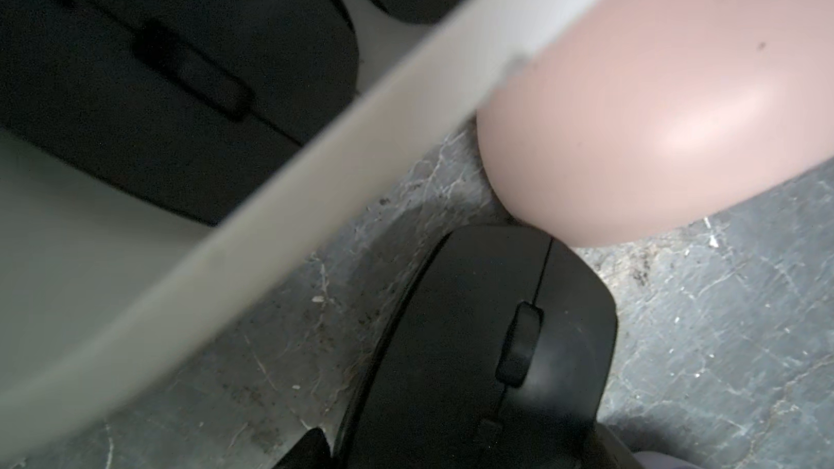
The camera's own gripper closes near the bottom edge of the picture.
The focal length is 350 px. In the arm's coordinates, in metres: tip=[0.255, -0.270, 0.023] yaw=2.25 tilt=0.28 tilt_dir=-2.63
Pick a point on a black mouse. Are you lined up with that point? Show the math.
Black mouse: at (476, 378)
Spot straight below the gripper: (456, 451)
Gap right in the image ≈ 0.004 m
Gap up in the image ≈ 0.027 m
Image right, in the arm's axes = (cos(yaw), sin(yaw)) = (cos(2.25), sin(2.25)) = (-0.628, 0.778)
Image up, in the arm's axes = (-sin(yaw), cos(yaw)) = (-0.778, -0.628)
Move = gap right · image right + gap up · image up = 0.004 · (-0.628, 0.778) + 0.027 · (-0.778, -0.628) = (-0.024, -0.014) m
Target = tip + move = (0.255, -0.270) + (-0.024, -0.014) = (0.231, -0.284) m
Distance to move = √((-0.024)² + (-0.014)²) = 0.028 m
Lined up (within 0.02 m)? 0.028 ≥ 0.02, so no
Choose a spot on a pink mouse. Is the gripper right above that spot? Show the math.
Pink mouse: at (658, 120)
Spot straight below the gripper: (456, 451)
Gap right in the image ≈ 0.033 m
Gap up in the image ≈ 0.077 m
Image right, in the arm's axes = (cos(yaw), sin(yaw)) = (cos(2.25), sin(2.25)) = (-0.628, 0.778)
Image up, in the arm's axes = (-sin(yaw), cos(yaw)) = (-0.778, -0.628)
Move = gap right · image right + gap up · image up = 0.033 · (-0.628, 0.778) + 0.077 · (-0.778, -0.628) = (-0.081, -0.023) m
Target = tip + move = (0.255, -0.270) + (-0.081, -0.023) = (0.174, -0.293) m
Distance to move = √((-0.081)² + (-0.023)²) = 0.084 m
Lined up (within 0.02 m)? 0.084 ≥ 0.02, so no
